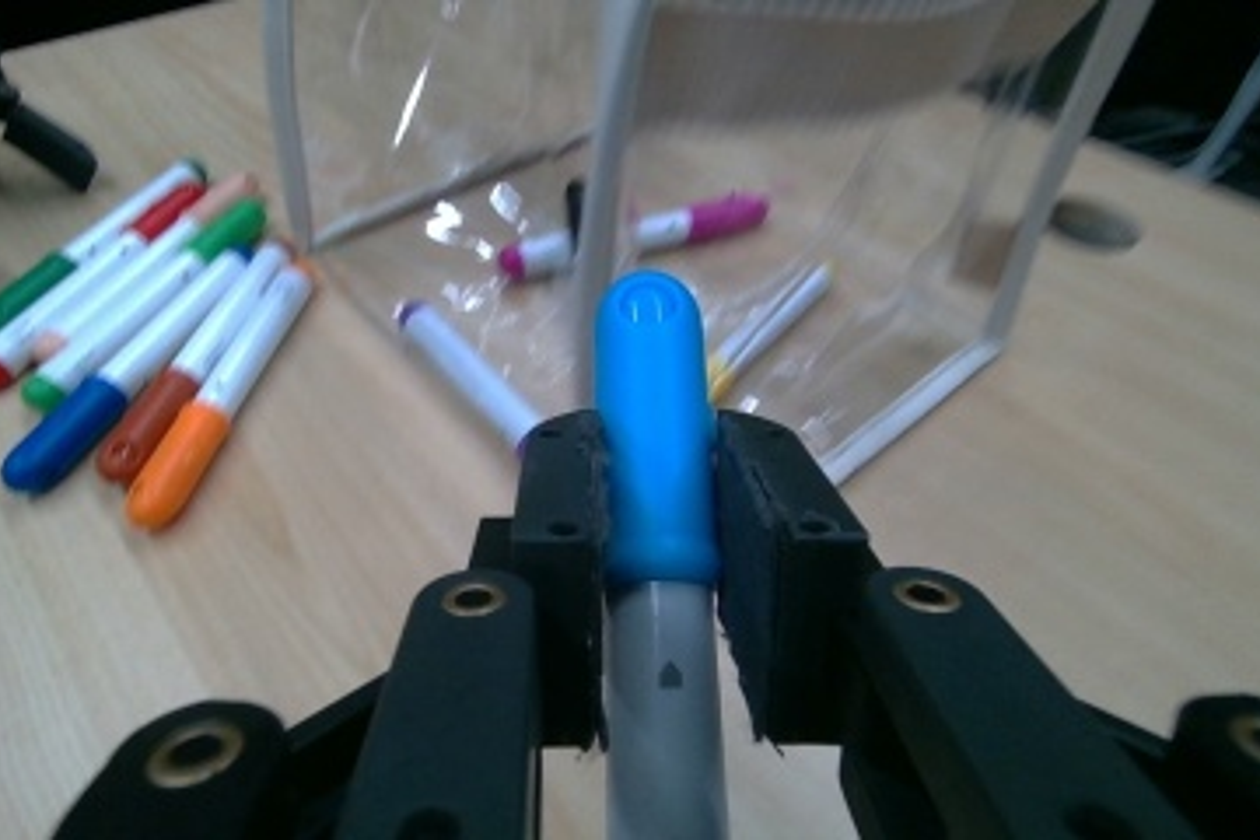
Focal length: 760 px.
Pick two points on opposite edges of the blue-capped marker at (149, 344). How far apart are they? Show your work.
Real span ≈ 12.7 cm
Edges: (17, 488), (238, 249)
Apparent span = √((238 − 17)² + (488 − 249)²) = 326 px
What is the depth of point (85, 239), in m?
0.331
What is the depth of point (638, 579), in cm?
9.7
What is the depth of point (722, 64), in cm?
12.8
